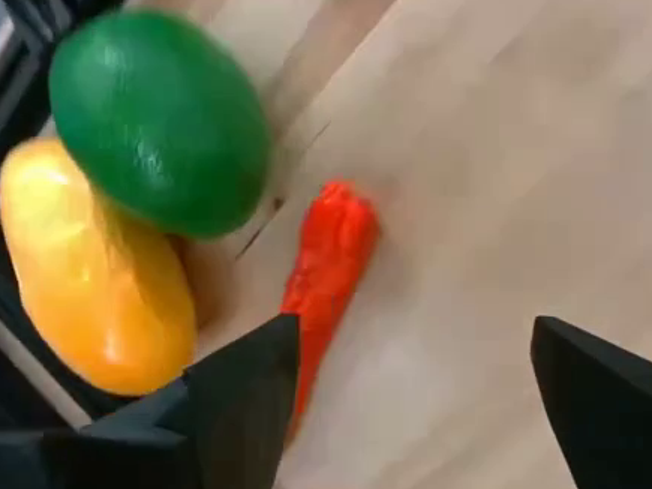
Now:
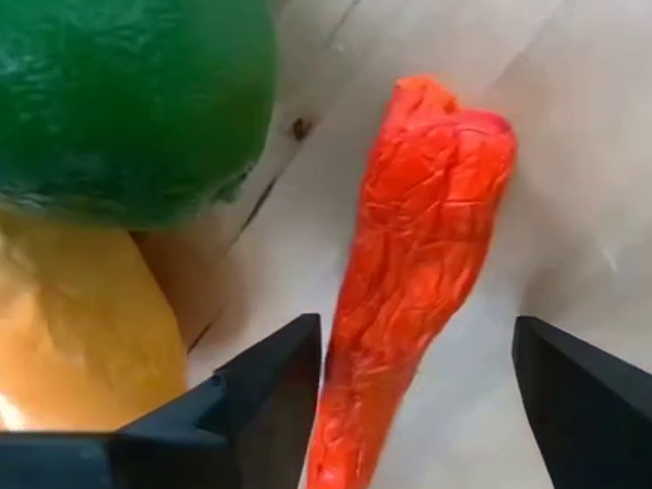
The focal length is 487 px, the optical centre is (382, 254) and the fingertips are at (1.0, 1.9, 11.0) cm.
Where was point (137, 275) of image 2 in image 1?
[180, 274]
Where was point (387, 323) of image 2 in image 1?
[308, 299]
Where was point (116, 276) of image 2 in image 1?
[171, 271]
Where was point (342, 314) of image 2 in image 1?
[288, 296]
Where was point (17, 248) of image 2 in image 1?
[127, 248]
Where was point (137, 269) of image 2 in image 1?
[180, 274]
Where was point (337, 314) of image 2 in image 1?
[285, 297]
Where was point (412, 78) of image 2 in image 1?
[331, 183]
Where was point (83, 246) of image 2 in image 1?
[158, 252]
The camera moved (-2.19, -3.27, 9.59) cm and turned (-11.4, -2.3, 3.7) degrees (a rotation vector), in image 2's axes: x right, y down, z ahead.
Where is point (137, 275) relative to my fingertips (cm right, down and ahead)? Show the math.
Match in image 1: (180, 274)
Lens distortion: small
With the camera's turn undone = (180, 274) rotated by (11.4, 2.3, -3.7) degrees = (199, 189)
Shift in y = 189 - 275 = -86 px
Pixels from centre = 189 - 254 = -65 px
Depth = (focal length * move down - pixels from centre * move ahead) / shift = (487 * (-3.27) - (-65) * 9.59) / (-86) = (-1592.49 - (-623.35)) / (-86) = -969.14 / (-86) = 11.3 cm
Right of the camera = (x - centre x) * depth / focal length = (137 - 382) * 11.3 / 487 = -5.7 cm
Down from the camera = (y - centre y) * depth / focal length = (275 - 254) * 11.3 / 487 = 0.5 cm
Offset = (right, down, depth) - fingertips = (-5.7, 0.5, 11.3) - (1.0, 1.9, 11.0) = (-6.7, -1.4, 0.3) cm
Would the fingertips close on that exact spot? no
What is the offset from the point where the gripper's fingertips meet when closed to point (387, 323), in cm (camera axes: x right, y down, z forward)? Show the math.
Match in image 1: (308, 299)
Lens distortion: small
With the camera's turn undone = (308, 299) rotated by (11.4, 2.3, -3.7) degrees = (328, 206)
Shift in y = 206 - 323 = -117 px
Pixels from centre = 206 - 254 = -48 px
Depth = (focal length * move down - pixels from centre * move ahead) / shift = (487 * (-3.27) - (-48) * 9.59) / (-117) = (-1592.49 - (-460.32)) / (-117) = -1132.17 / (-117) = 9.7 cm
Right of the camera = (x - centre x) * depth / focal length = (387 - 382) * 9.7 / 487 = 0.1 cm
Down from the camera = (y - centre y) * depth / focal length = (323 - 254) * 9.7 / 487 = 1.4 cm
Offset = (right, down, depth) - fingertips = (0.1, 1.4, 9.7) - (1.0, 1.9, 11.0) = (-0.9, -0.5, -1.3) cm
Would the fingertips close on that exact spot? yes
